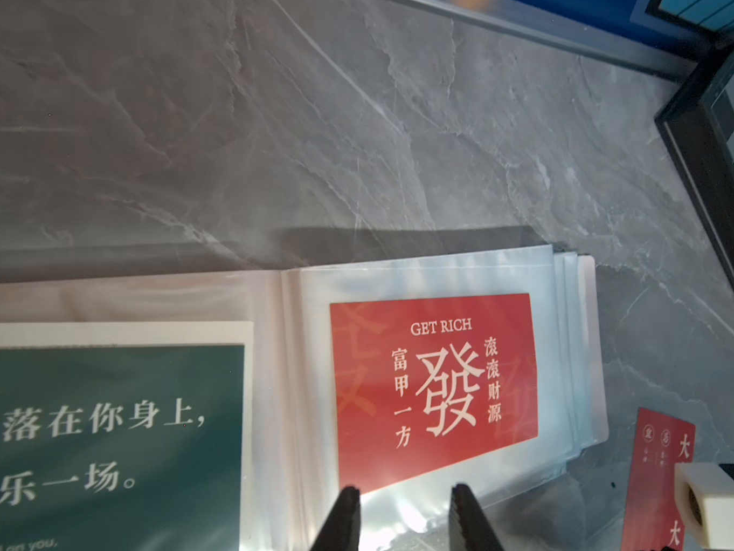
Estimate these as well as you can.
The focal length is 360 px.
Q: Does the TCP fall short of the red card @ (436, 371) after 67 mm along its heading? Format: JSON
A: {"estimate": true}
Q: Estimate how much forward motion is left before the fingertips draw level with the dark green card @ (73, 451). Measure in mm. Format: JSON
A: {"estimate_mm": 38}
Q: Is the closest approach of the TCP's axis to the red card @ (436, 371) within 20 mm? Format: JSON
A: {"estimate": false}
Q: Horizontally speaking, is the dark green card @ (73, 451) right of the tool tip? Format: JSON
A: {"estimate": false}
